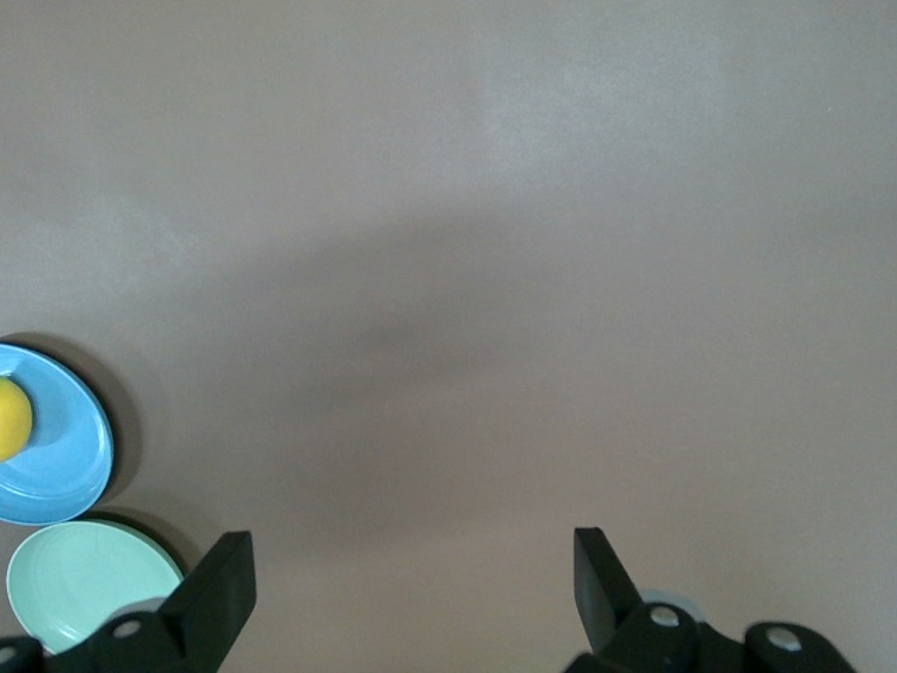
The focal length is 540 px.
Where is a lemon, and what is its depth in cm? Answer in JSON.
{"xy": [17, 419], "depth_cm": 51.5}
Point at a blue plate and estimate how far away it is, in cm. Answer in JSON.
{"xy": [58, 477], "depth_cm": 55.8}
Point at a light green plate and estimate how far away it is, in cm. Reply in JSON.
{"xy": [76, 571], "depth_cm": 59.7}
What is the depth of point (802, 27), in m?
0.409
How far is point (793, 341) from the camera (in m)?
0.478
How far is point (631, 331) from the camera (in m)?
0.485
